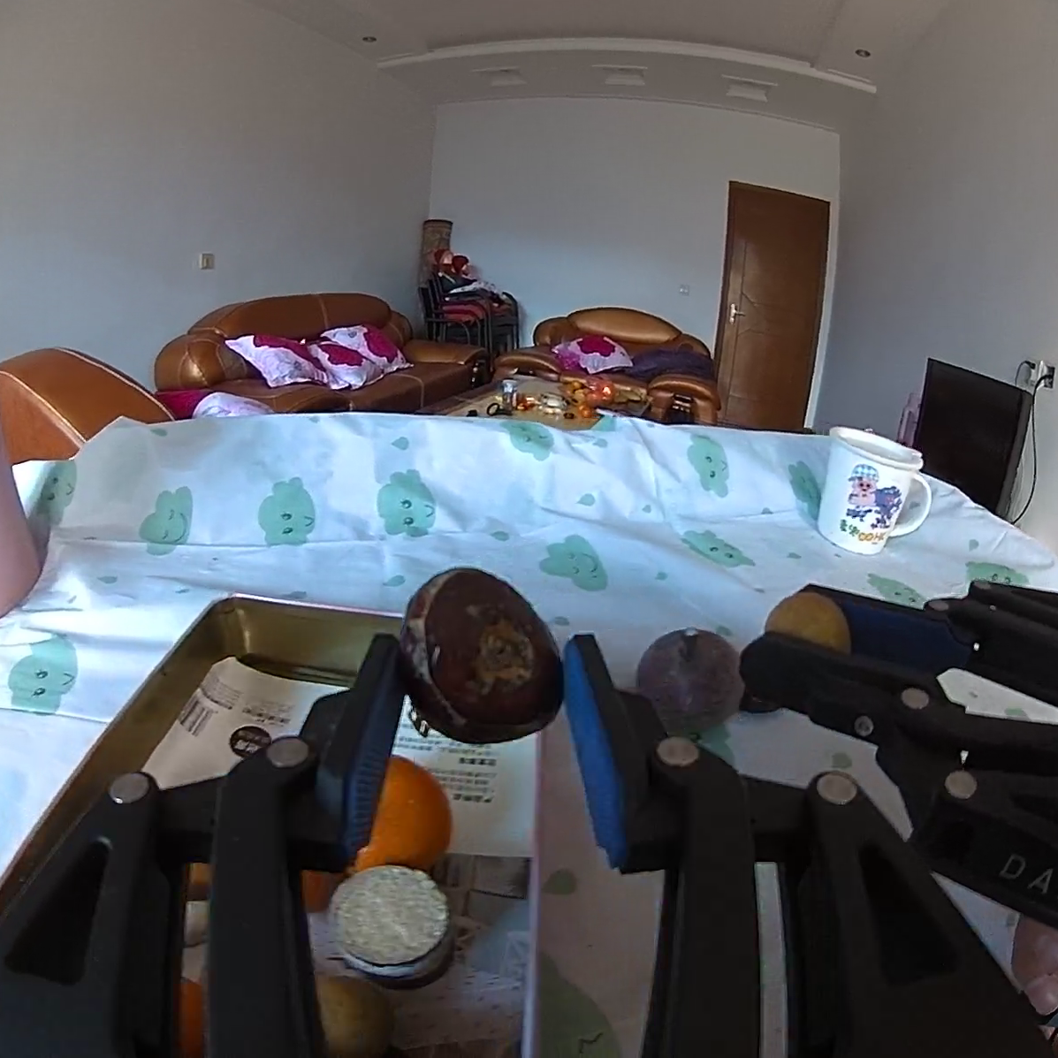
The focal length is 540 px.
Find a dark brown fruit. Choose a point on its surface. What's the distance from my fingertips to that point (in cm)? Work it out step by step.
Where the fingertips would meet: pixel (483, 654), depth ≈ 13.1 cm
Dark brown fruit: pixel (479, 657), depth ≈ 11.0 cm
Forward = object depth − fingertip depth = 11.0 − 13.1 = -2.1 cm
Right of the fingertips ≈ -0.1 cm
Down from the fingertips ≈ -0.5 cm
Total distance = √(forward² + right² + down²) = √((-2.1)² + (-0.1)² + (-0.5)²) = 2.2 cm
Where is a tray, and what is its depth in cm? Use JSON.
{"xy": [144, 704], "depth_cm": 16.7}
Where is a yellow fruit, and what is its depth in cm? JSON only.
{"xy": [807, 623], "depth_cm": 12.0}
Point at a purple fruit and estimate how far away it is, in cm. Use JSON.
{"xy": [689, 676], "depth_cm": 20.9}
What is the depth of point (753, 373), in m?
3.943
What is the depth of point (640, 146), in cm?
356.9
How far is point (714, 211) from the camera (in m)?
3.580
